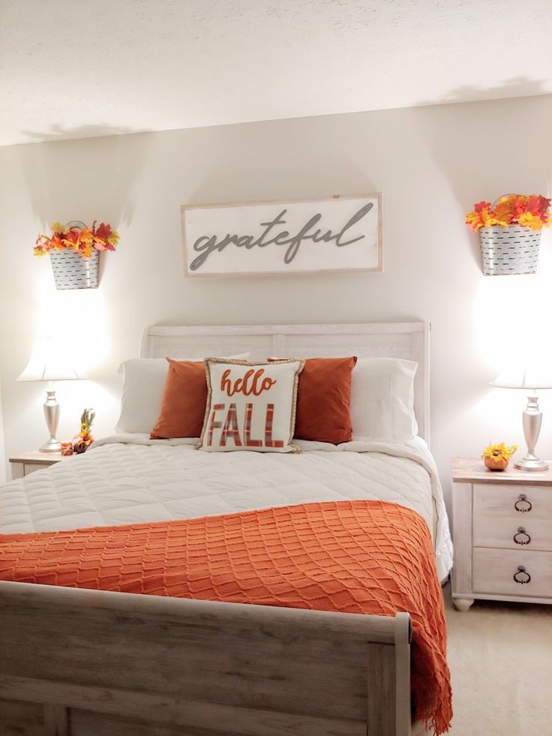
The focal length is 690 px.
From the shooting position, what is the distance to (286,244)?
3.63 m

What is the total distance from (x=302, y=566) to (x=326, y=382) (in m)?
1.46

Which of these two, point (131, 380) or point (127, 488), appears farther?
point (131, 380)

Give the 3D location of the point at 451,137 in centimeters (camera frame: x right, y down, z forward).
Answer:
(87, -114, 341)

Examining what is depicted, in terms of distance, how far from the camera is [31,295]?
4.04 metres

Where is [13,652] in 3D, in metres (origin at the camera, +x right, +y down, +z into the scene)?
(-0.58, 0.62, 1.50)

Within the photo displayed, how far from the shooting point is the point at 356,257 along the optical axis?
139 inches

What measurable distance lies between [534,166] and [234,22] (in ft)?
5.49

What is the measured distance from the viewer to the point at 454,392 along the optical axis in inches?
138

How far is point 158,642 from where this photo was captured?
4.62 ft

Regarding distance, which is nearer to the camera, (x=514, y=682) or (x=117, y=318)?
(x=514, y=682)

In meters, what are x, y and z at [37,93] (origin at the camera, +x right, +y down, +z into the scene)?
(-1.09, -1.25, 3.13)

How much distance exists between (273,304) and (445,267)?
0.92m

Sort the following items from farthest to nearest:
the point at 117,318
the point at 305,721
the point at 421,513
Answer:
1. the point at 117,318
2. the point at 421,513
3. the point at 305,721

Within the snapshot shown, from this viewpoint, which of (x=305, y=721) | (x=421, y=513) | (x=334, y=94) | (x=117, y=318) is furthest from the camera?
(x=117, y=318)

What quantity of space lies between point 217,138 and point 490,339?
1789 mm

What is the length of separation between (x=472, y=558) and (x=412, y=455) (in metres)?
0.60

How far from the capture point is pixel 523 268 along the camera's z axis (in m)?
3.24

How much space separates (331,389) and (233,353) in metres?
0.84

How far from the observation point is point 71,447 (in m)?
3.62

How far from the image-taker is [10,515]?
2086mm

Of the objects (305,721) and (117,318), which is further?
(117,318)

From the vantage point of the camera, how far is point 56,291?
400 cm
